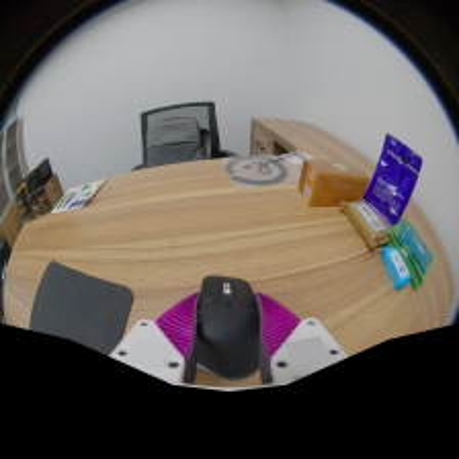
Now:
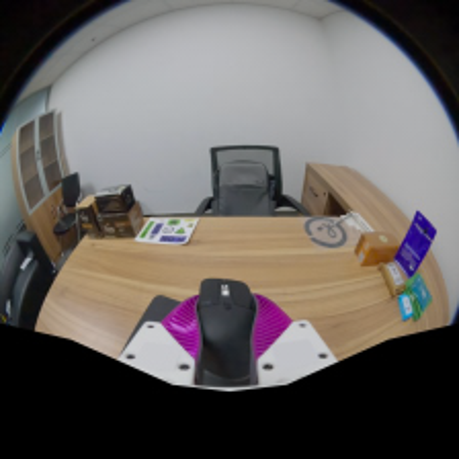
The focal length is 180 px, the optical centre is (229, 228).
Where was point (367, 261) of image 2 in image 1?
[318, 196]
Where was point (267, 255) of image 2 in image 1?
[164, 200]
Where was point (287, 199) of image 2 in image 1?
[226, 153]
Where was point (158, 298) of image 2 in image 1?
[51, 264]
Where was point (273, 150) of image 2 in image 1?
[208, 105]
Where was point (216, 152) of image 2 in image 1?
[146, 116]
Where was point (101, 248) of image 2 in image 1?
[31, 229]
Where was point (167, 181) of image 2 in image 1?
[111, 159]
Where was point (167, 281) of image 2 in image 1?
[60, 246]
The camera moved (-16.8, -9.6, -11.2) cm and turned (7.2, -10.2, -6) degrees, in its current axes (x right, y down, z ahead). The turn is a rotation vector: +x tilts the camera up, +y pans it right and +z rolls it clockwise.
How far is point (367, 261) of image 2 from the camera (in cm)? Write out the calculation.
In image 1: (318, 196)
Lens distortion: too large to triangulate
Depth ≈ 40.0 cm
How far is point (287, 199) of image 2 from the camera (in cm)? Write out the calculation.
In image 1: (226, 153)
Lens distortion: too large to triangulate
Depth ≈ 104.5 cm
